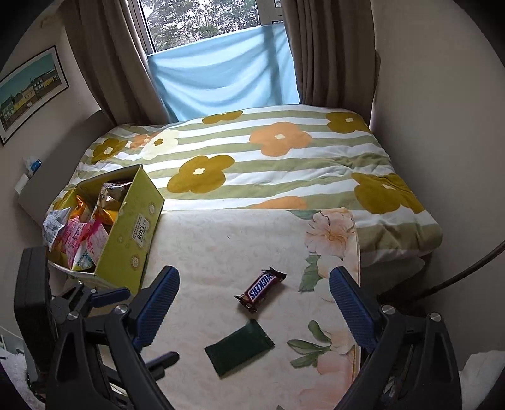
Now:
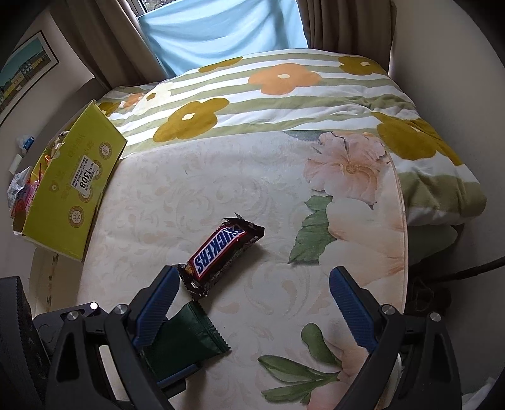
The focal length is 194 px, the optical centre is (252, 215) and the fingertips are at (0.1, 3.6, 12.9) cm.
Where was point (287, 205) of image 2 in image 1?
[296, 261]
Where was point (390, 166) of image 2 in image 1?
[354, 235]
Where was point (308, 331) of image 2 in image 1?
[311, 324]
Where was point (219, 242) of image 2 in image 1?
[263, 282]
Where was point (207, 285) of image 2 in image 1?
[256, 305]
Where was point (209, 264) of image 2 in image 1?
[258, 294]
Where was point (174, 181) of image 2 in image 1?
[220, 242]
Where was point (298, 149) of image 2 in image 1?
[300, 225]
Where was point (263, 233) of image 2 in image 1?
[285, 277]
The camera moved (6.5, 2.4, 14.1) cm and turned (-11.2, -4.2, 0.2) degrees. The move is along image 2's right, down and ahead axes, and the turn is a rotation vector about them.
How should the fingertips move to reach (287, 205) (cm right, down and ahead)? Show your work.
Match in image 1: (296, 261)
Lens distortion: too large to triangulate
Estimated depth: about 17.6 cm
Right of the camera = (x - centre x) * depth / focal length = (287 - 252) * 17.6 / 194 = 3.2 cm
Down from the camera = (y - centre y) * depth / focal length = (205 - 215) * 17.6 / 194 = -0.9 cm
Offset = (right, down, depth) - fingertips = (3.2, -0.9, 17.6) - (0.1, 3.6, 12.9) = (3.1, -4.5, 4.7) cm
Between the fingers? no
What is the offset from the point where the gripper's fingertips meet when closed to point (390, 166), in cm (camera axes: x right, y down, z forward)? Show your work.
Match in image 1: (354, 235)
Lens distortion: too large to triangulate
Estimated depth: about 15.4 cm
Right of the camera: about 13.8 cm
Down from the camera: about -4.9 cm
Offset = (right, down, depth) - fingertips = (13.8, -4.9, 15.4) - (0.1, 3.6, 12.9) = (13.7, -8.5, 2.5) cm
Between the fingers? no
